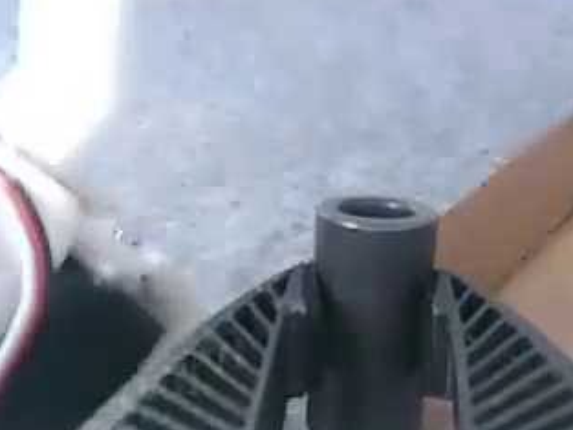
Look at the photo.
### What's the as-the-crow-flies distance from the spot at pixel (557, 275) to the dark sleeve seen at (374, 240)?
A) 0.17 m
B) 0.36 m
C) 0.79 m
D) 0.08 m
A

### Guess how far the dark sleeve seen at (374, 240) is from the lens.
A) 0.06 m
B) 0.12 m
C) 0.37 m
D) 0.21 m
B

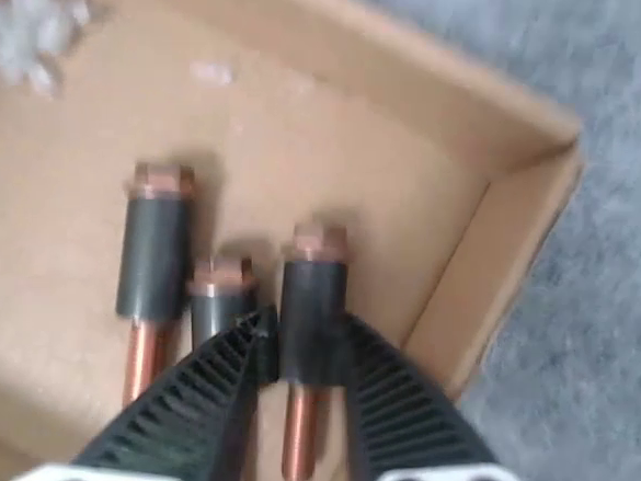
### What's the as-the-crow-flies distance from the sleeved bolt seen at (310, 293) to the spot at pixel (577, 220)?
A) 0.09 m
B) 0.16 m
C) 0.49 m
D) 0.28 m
A

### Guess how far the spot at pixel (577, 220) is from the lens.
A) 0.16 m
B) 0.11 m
A

